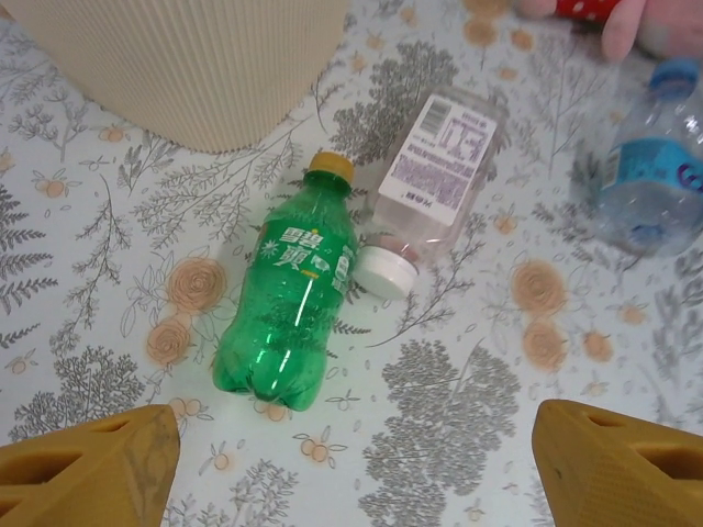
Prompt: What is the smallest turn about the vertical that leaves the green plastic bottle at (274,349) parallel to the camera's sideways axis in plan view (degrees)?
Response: 76°

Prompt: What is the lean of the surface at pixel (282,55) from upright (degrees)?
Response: 5°

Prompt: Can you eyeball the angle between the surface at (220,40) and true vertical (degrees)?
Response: 5°

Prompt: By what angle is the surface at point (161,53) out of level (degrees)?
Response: 86°

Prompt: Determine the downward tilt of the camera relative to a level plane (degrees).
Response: 70°

